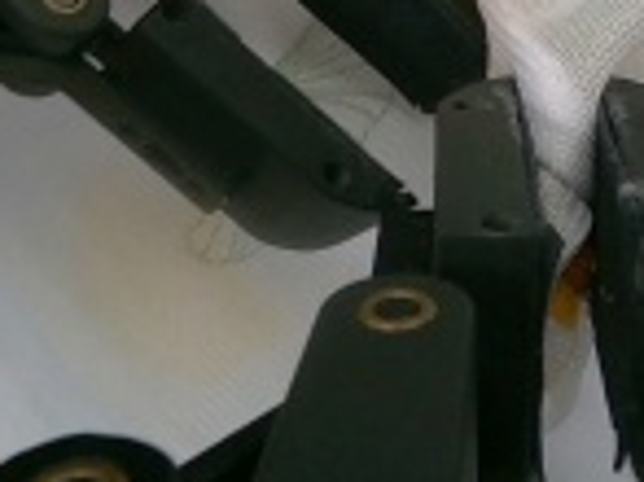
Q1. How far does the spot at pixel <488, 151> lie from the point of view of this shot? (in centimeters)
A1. About 8.9 cm from the camera.

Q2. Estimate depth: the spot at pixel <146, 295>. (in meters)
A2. About 0.188 m from the camera.

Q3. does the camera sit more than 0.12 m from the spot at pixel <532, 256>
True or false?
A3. false

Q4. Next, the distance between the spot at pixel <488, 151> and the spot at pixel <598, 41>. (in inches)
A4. approx 1.0 in

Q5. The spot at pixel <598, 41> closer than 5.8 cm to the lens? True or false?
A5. false

